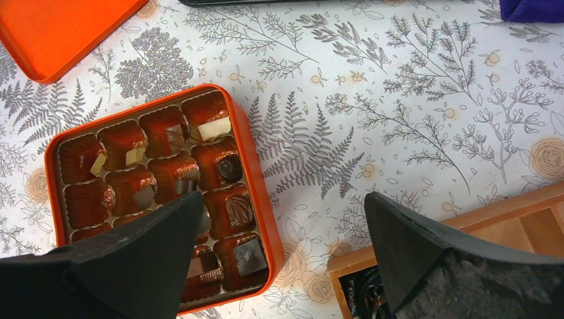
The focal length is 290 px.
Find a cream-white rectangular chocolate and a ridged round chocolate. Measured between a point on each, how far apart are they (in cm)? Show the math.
Cream-white rectangular chocolate: at (214, 129), depth ≈ 28.2 cm
Ridged round chocolate: at (229, 167), depth ≈ 28.0 cm
Offset in the image plane ≈ 4.1 cm
Depth offset = 28.2 − 28.0 = 0.2 cm
Total distance = √(offset in the image plane² + depth offset²) = √(4.1² + 0.2²) = 4.1 cm
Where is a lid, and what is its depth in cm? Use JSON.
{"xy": [53, 30], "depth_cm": 35.1}
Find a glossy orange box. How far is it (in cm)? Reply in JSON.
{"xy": [267, 227], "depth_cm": 23.8}
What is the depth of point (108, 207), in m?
0.296
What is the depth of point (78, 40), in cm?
34.4
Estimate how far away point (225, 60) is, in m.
0.317
